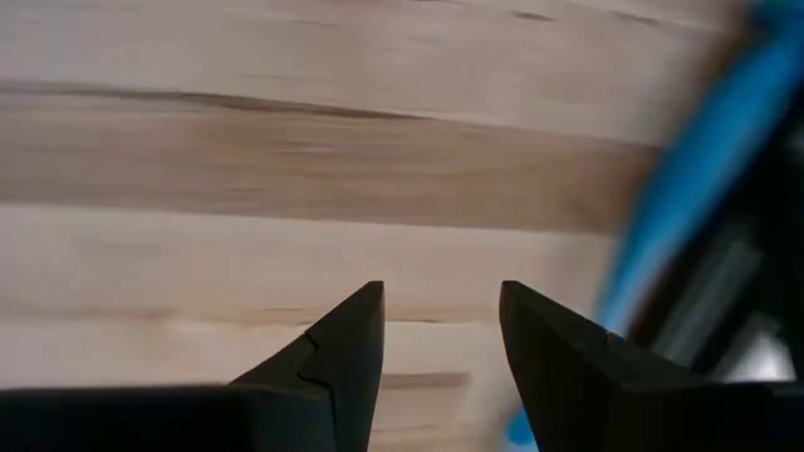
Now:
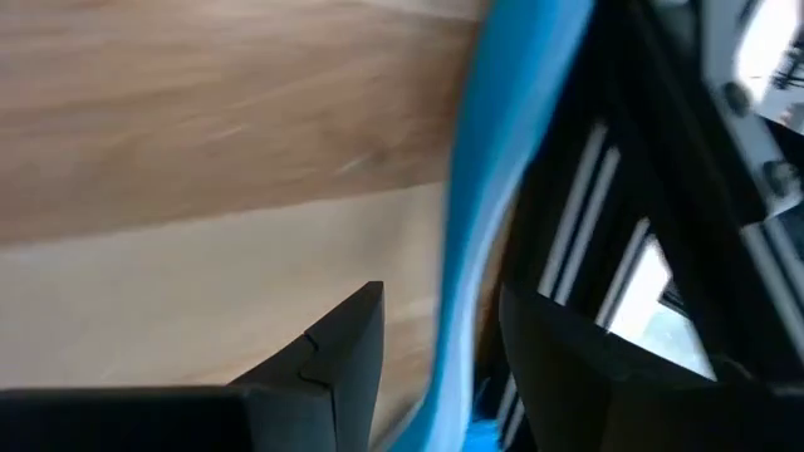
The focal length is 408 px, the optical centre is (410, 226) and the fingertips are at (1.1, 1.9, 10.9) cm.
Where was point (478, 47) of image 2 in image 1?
[663, 163]
